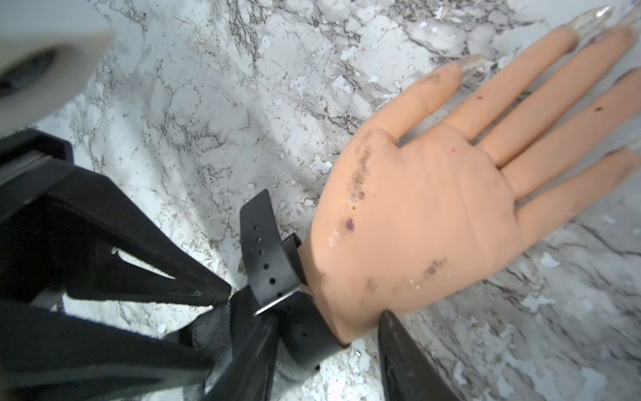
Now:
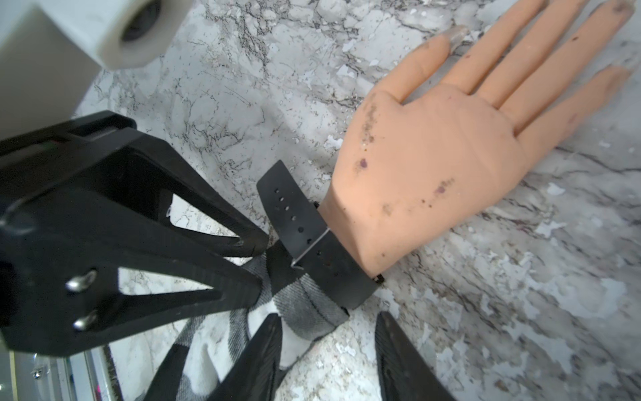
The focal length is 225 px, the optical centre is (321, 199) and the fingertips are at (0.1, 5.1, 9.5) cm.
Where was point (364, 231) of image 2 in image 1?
[344, 305]
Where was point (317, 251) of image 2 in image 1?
[287, 305]
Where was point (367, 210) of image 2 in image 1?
[349, 282]
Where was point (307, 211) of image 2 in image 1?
[283, 262]
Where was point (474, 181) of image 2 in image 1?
[467, 264]
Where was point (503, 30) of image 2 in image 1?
[522, 71]
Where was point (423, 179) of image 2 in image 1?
[413, 253]
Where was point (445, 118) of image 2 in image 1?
[445, 175]
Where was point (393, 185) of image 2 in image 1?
[380, 256]
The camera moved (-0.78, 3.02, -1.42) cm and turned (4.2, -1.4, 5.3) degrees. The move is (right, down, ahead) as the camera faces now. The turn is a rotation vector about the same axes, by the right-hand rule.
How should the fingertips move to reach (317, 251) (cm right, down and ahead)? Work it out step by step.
In image 1: (287, 305)
Lens distortion: small
Without the rotation = (287, 305) rotated by (-4.2, 1.4, -5.3) degrees = (302, 328)
Disparity in y = 328 - 251 = 77 px
Pixels from centre = 328 - 199 = 129 px
Depth = (focal length * move down - pixels from centre * move ahead) / disparity = (225 * 3.02 - 129 * (-1.42)) / 77 = (679.5 - (-183.18)) / 77 = 862.68 / 77 = 11.2 cm
Right of the camera ~ -0.2 cm
Down from the camera ~ 2.4 cm
From the fingertips = (right, down, depth) - fingertips = (-0.2, 2.4, 11.2) - (0.1, 5.1, 9.5) = (-0.3, -2.7, 1.7) cm
Between the fingers? no
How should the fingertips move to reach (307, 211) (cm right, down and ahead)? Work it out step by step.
In image 1: (283, 262)
Lens distortion: small
Without the rotation = (283, 262) rotated by (-4.2, 1.4, -5.3) degrees = (295, 283)
Disparity in y = 283 - 211 = 72 px
Pixels from centre = 283 - 199 = 84 px
Depth = (focal length * move down - pixels from centre * move ahead) / disparity = (225 * 3.02 - 84 * (-1.42)) / 72 = (679.5 - (-119.28)) / 72 = 798.78 / 72 = 11.1 cm
Right of the camera = (x - centre x) * depth / focal length = (307 - 321) * 11.1 / 225 = -0.7 cm
Down from the camera = (y - centre y) * depth / focal length = (211 - 199) * 11.1 / 225 = 0.6 cm
From the fingertips = (right, down, depth) - fingertips = (-0.7, 0.6, 11.1) - (0.1, 5.1, 9.5) = (-0.8, -4.5, 1.6) cm
Between the fingers? no
